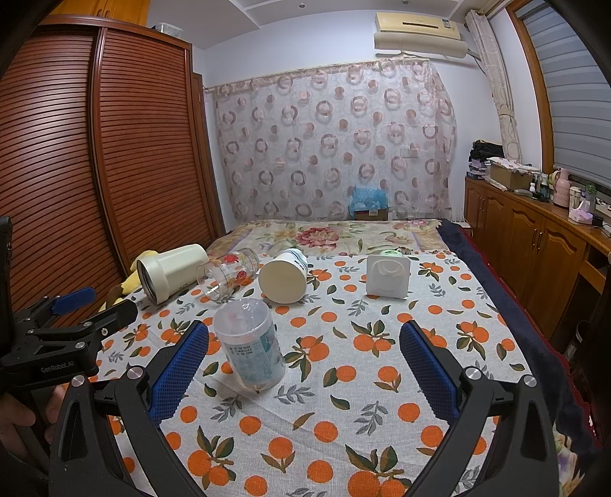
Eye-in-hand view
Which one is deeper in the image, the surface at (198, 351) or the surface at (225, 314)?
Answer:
The surface at (225, 314).
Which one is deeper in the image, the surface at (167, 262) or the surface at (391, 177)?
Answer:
The surface at (391, 177).
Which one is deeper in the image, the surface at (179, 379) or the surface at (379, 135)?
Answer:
The surface at (379, 135).
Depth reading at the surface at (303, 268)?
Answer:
35.5cm.
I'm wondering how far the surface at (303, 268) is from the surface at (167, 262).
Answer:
24.9cm.
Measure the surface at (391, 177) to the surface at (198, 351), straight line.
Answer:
221.1cm.
